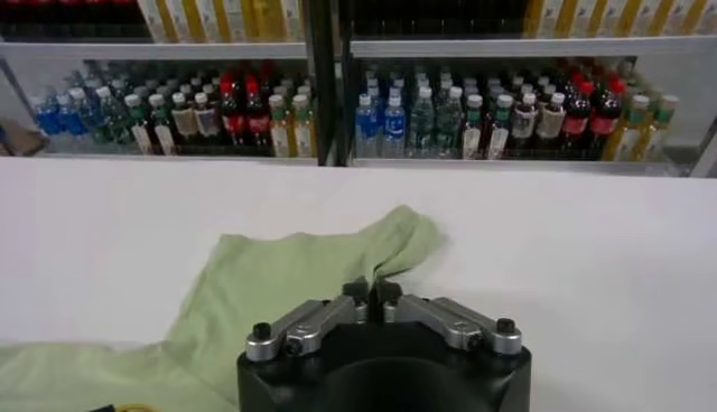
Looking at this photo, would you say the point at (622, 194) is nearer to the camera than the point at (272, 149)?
Yes

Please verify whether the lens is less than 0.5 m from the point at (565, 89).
No

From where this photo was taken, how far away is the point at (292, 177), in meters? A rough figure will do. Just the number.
0.32

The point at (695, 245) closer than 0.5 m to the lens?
Yes

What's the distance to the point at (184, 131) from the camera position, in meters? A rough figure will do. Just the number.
1.10

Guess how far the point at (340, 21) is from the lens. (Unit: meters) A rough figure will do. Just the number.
0.88

